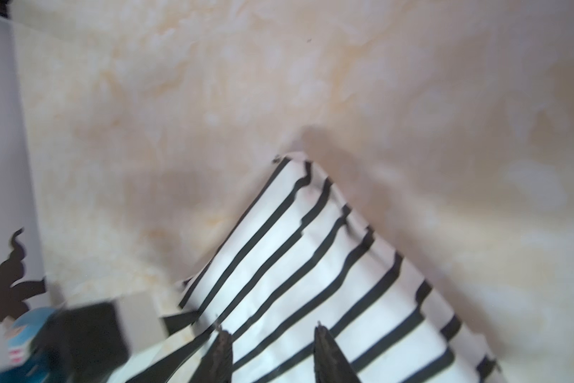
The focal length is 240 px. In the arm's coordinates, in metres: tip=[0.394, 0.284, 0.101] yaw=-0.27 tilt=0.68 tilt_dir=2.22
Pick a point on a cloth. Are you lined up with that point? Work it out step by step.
Cloth: pixel (328, 281)
Spot straight below the gripper: (328, 281)
Offset right in the image ≈ 0.000 m
Offset up in the image ≈ 0.000 m
Image right, in the arm's axes = (cos(yaw), sin(yaw)) = (cos(-0.27), sin(-0.27)) = (0.964, -0.267)
Image up, in the arm's axes = (-sin(yaw), cos(yaw)) = (0.267, 0.964)
Move = offset right * image right + offset up * image up = 0.000 * (0.964, -0.267) + 0.000 * (0.267, 0.964) = (0.000, 0.000) m
New position = tip + move = (0.394, 0.284) + (0.000, 0.000) = (0.394, 0.284) m
Length of the move = sqrt(0.000^2 + 0.000^2) = 0.000 m
Lined up (within 0.02 m)? 0.000 < 0.02, so yes
